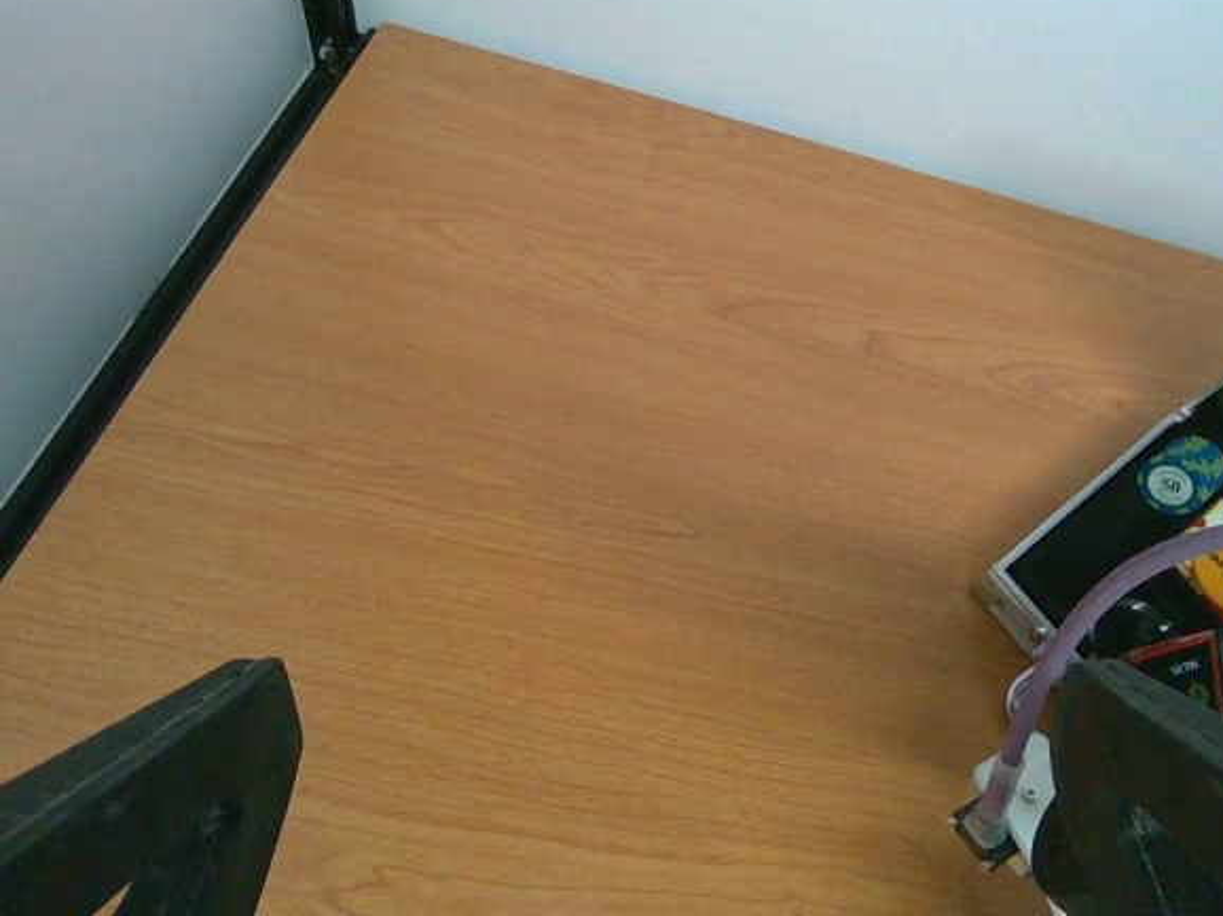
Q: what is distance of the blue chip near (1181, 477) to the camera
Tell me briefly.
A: I'd estimate 524 mm.
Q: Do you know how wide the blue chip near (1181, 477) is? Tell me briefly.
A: Just about 57 mm.
